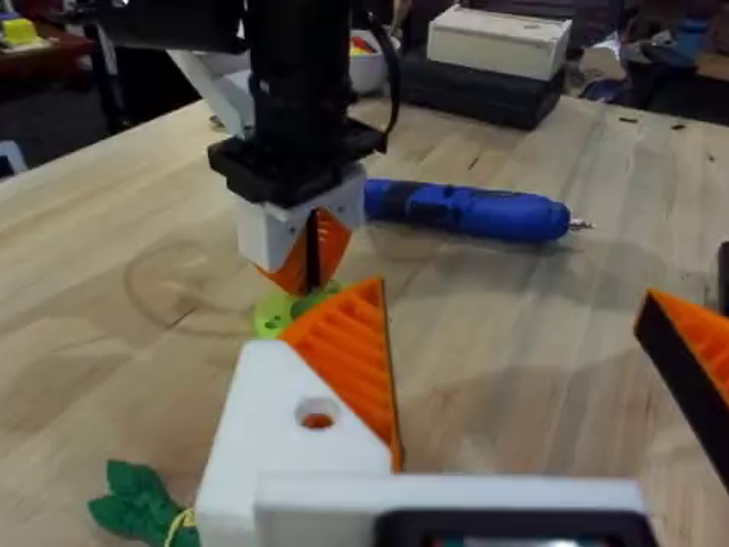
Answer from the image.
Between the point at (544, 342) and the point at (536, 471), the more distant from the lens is the point at (544, 342).
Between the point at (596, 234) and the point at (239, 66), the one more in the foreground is the point at (239, 66).
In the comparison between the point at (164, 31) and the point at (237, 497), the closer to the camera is the point at (237, 497).
